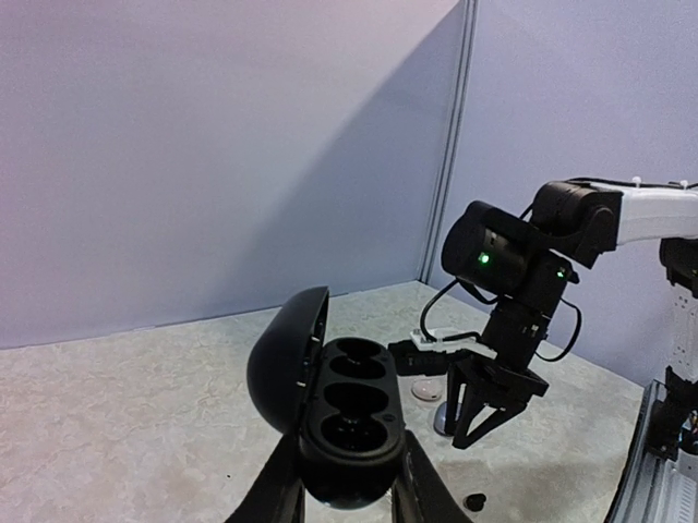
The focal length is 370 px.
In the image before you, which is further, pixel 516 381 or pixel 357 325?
pixel 357 325

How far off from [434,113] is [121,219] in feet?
2.68

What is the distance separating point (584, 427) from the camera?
1.584 ft

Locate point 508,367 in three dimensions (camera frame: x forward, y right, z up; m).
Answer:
(0.307, 0.149, -0.102)

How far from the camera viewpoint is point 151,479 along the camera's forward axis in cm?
31.0

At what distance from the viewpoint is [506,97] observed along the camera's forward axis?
2.898ft

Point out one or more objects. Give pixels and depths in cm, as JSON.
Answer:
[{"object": "open black charging case", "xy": [344, 420], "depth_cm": 8.1}]

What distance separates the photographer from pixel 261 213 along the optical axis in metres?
0.71

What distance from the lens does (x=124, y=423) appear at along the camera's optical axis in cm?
37.6

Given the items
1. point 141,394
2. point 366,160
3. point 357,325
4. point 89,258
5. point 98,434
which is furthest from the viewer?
point 366,160

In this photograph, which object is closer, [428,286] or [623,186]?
[623,186]

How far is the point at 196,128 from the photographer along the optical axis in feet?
1.87

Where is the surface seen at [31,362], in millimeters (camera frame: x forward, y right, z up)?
(412, -484, -163)

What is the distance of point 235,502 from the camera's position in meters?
0.31

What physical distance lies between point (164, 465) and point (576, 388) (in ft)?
2.31

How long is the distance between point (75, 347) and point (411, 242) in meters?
0.88

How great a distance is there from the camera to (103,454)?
1.043ft

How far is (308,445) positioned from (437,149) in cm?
103.8
